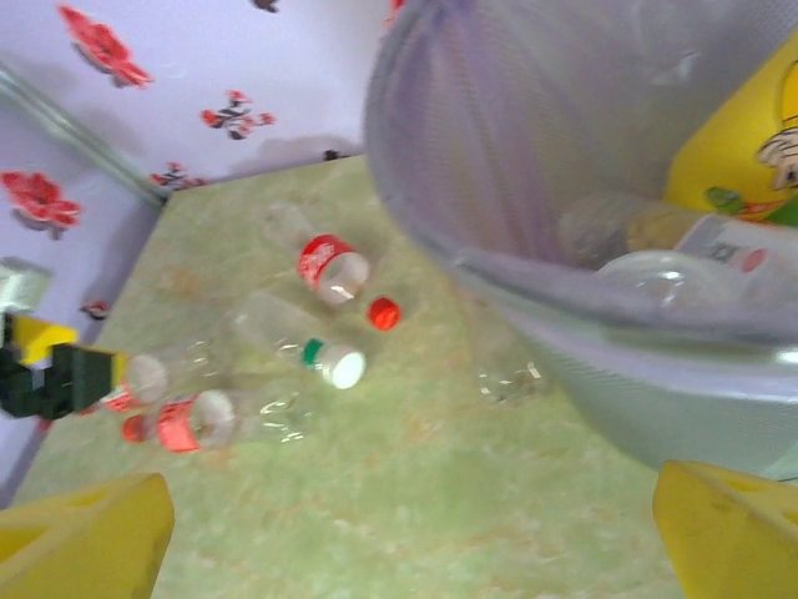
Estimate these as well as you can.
Q: After rotating the image 180 degrees, does the yellow bottle at (736, 167) appear to the left of the red label at (326, 248)?
A: Yes.
Q: Which of the red cap at (383, 311) or the yellow bottle at (736, 167) would a ball rolled straight from the camera at constant speed hit first, if aimed at each in turn?
A: The yellow bottle.
Q: Setting something down next to the yellow bottle at (736, 167) but not between the red cap at (383, 311) and the yellow bottle at (736, 167), which side of the yellow bottle at (736, 167) should it go, right or left?
A: Right.
Q: Suppose one were moved onto the camera's line of sight to the other, both keeping their distances. Which of the red cap at (383, 311) or the yellow bottle at (736, 167) would be blocked?
A: The red cap.
Q: In the camera's view, which way, right or left, should the red label at (326, 248) be pushed to move it away from the gripper?
A: Left.
